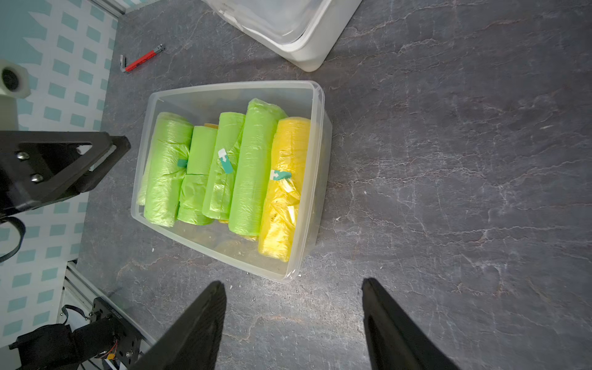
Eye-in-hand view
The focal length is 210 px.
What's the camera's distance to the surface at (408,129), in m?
approx. 0.250 metres

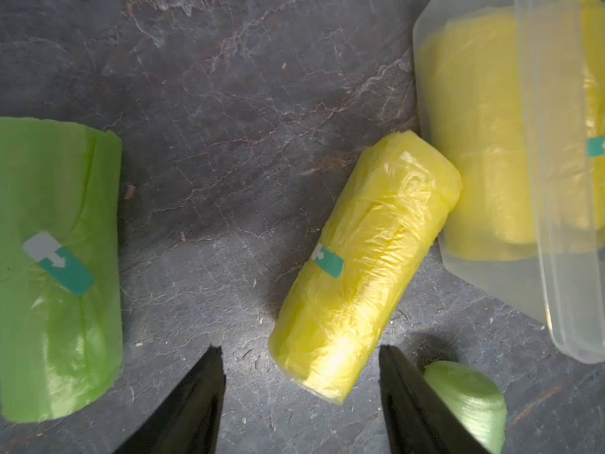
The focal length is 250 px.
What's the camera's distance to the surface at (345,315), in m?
approx. 0.134 metres

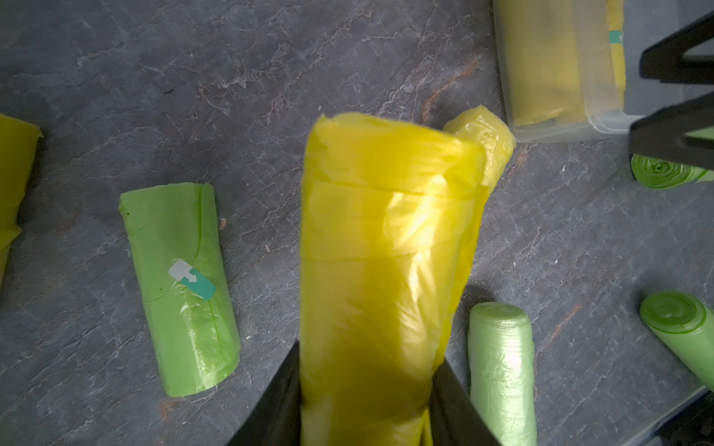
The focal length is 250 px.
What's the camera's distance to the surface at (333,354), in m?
approx. 0.066 metres

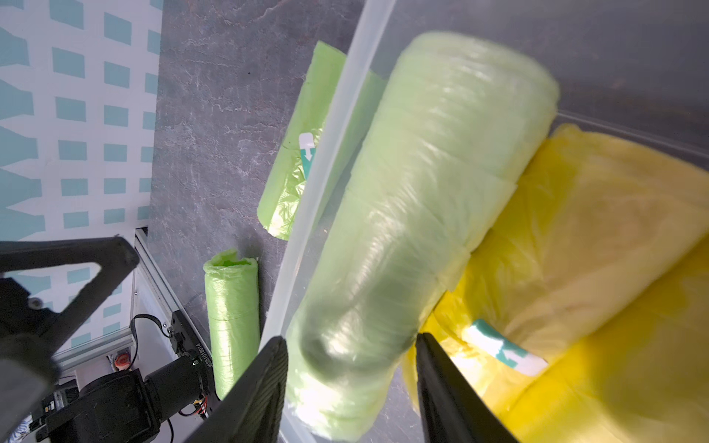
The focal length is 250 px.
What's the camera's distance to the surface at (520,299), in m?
approx. 0.094 metres

